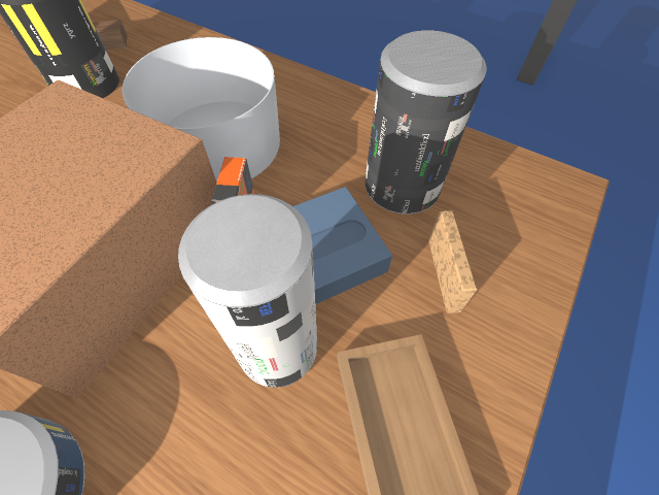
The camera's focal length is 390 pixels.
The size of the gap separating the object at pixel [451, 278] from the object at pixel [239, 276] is 9.6 cm.
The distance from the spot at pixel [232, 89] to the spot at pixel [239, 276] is 30.4 cm.
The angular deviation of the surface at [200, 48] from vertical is 1 deg.
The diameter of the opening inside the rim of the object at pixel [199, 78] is 11.8 cm.
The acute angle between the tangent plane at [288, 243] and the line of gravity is 90 deg.
